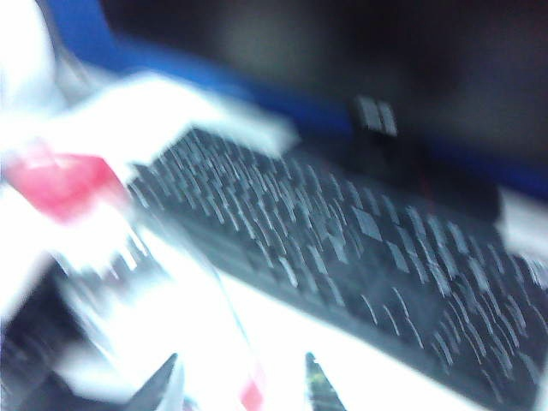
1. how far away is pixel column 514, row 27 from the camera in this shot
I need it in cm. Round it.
Around 22 centimetres.
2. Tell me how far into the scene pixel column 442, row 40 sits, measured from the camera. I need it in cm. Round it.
Around 25 centimetres.
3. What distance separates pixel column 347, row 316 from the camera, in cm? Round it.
Around 32 centimetres.
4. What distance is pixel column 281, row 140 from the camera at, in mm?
Around 502 millimetres.
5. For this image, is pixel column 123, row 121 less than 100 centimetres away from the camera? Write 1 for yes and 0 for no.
1
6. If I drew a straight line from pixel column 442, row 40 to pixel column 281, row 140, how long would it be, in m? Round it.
Around 0.27 metres.
